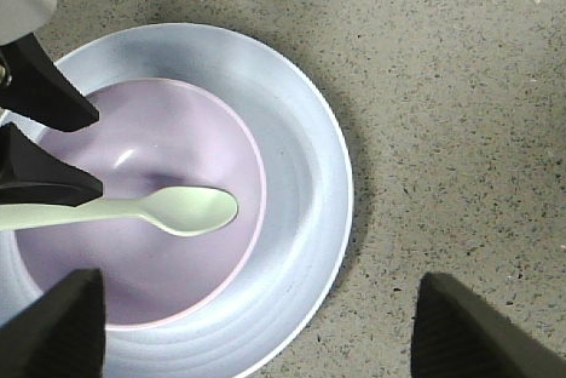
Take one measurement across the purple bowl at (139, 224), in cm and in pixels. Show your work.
Physical size ≈ 13.5 cm
Opposite edges: (115, 329), (173, 80)
Apparent size = √((173 − 115)² + (329 − 80)²) = 256 px
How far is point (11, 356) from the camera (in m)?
0.083
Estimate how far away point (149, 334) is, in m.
0.317
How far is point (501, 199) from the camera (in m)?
0.336
